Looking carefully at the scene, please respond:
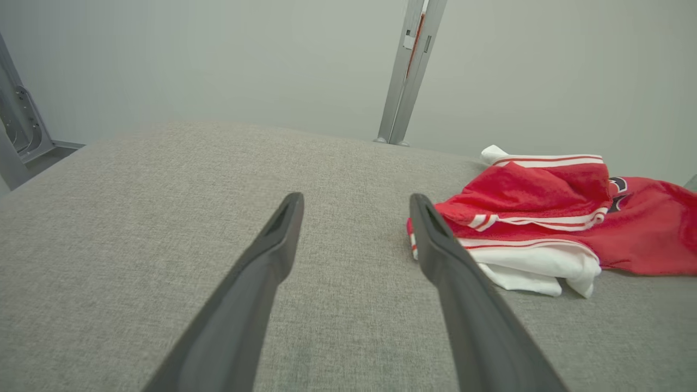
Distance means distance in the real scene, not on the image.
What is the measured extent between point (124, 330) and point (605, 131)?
100.8cm

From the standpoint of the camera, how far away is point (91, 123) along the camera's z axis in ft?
2.39

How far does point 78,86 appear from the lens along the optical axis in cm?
66.7

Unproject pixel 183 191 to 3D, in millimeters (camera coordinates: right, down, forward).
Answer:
(-153, 4, 244)

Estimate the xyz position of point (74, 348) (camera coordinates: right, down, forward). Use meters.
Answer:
(-0.150, 0.088, 0.136)

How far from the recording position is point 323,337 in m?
0.16

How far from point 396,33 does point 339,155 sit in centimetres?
39.9

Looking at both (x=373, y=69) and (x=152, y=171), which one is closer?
(x=152, y=171)

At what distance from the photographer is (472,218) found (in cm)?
21.4

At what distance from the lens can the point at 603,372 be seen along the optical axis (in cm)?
16.7

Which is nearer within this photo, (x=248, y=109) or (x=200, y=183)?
(x=200, y=183)

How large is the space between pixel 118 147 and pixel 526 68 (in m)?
0.78

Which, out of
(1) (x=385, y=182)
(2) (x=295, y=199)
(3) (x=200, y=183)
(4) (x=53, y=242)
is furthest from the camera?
(1) (x=385, y=182)

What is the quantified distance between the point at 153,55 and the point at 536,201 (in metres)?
0.82

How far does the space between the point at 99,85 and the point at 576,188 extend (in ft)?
3.30

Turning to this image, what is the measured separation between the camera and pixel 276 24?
57.7 cm

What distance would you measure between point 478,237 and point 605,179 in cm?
15.1

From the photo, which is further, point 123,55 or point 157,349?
point 123,55

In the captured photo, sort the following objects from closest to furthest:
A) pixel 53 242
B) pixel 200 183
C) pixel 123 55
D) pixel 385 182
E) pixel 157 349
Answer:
1. pixel 157 349
2. pixel 53 242
3. pixel 200 183
4. pixel 385 182
5. pixel 123 55

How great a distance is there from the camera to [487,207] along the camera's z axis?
260 mm

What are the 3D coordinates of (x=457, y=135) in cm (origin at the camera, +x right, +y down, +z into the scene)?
(29.4, -13.9, 71.0)

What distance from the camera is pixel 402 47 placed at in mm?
595

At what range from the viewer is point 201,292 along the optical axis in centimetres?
17.1
